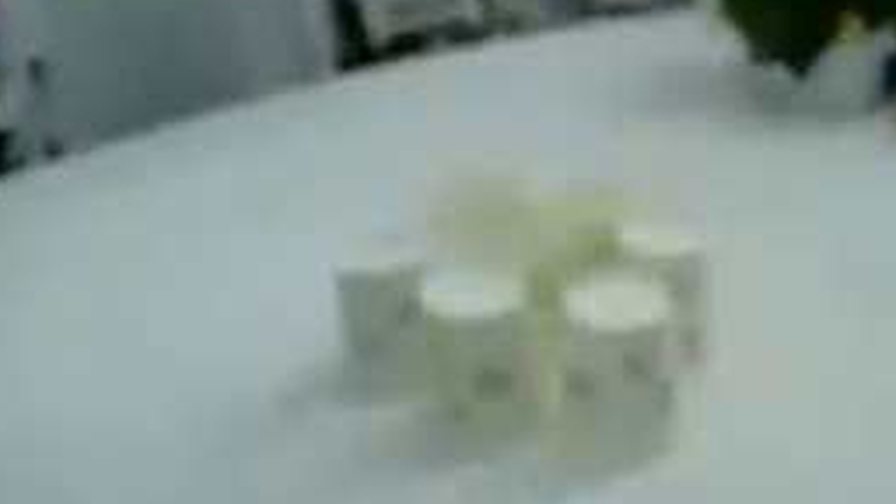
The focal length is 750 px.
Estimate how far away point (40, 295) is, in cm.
54.4
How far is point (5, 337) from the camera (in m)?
0.485
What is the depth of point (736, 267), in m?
0.545
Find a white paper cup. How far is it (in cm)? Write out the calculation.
Position in the image: (617, 320)
Opposite edges: (561, 367), (677, 367)
Size in the image = 677 - 561 = 116 px
Physical size ~ 5.4 cm
Distance from the camera = focal length * physical size / size in the image = 750 * 5.4 / 116 = 34.9 cm
